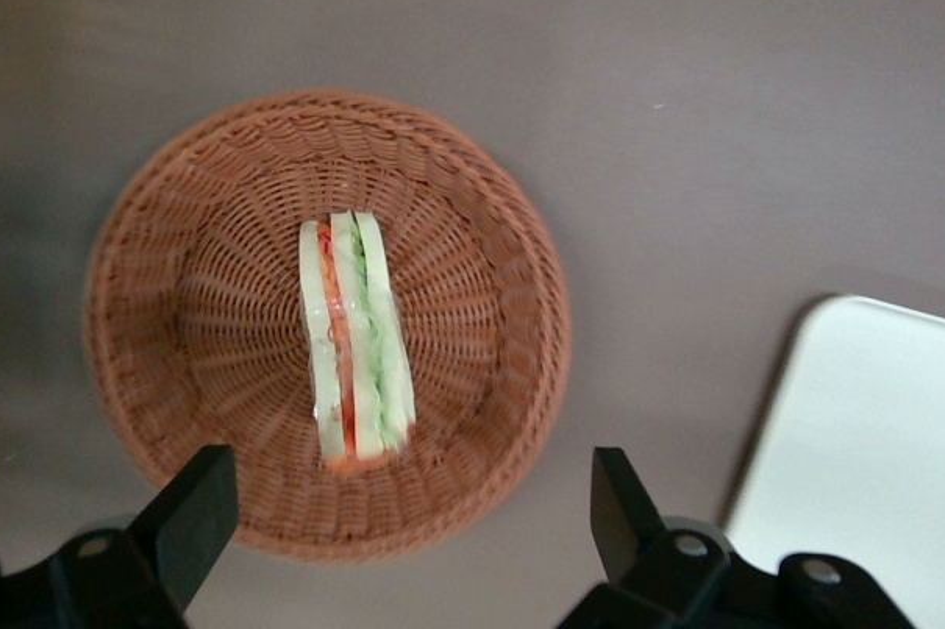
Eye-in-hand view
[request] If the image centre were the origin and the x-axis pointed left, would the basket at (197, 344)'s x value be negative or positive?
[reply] Positive.
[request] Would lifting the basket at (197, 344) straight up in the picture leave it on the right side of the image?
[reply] No.
